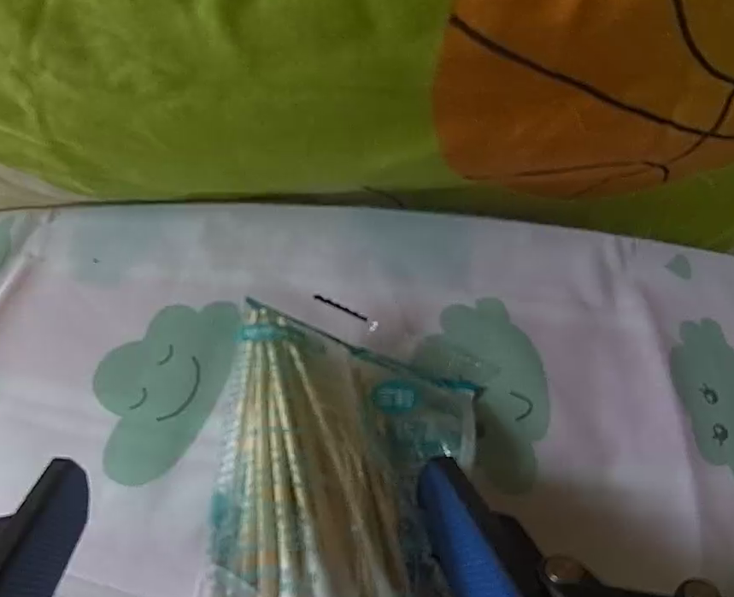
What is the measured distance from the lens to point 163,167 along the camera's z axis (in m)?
0.174

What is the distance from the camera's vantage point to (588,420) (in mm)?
147

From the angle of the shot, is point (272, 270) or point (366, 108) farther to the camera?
point (272, 270)

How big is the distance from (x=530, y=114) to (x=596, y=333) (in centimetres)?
7.6

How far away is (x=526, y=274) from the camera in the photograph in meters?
0.187

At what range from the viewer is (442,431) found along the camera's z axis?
0.430 feet

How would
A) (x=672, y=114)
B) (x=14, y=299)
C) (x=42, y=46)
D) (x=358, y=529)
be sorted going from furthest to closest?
(x=14, y=299) → (x=672, y=114) → (x=42, y=46) → (x=358, y=529)

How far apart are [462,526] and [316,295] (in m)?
0.102

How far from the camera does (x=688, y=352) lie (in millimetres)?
166

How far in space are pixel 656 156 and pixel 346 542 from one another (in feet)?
0.538

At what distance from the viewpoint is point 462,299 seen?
7.02 inches

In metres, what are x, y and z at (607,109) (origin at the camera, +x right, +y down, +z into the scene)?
(0.079, -0.059, 0.147)

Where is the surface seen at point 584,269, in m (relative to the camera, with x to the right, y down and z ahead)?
(0.084, -0.012, 0.189)

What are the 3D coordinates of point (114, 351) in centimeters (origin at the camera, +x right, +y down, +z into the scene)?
(-8.3, 1.7, 15.7)

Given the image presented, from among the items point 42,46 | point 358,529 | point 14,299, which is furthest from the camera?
point 14,299

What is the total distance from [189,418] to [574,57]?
154 mm

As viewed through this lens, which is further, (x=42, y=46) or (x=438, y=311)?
(x=438, y=311)

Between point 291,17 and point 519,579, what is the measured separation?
0.136 meters

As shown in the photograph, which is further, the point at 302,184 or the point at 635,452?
the point at 302,184

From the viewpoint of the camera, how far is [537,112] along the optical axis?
15.1 centimetres

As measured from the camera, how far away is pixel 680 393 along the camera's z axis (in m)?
0.154

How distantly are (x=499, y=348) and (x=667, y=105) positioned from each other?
0.329 ft

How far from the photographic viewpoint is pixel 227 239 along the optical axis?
7.55 inches
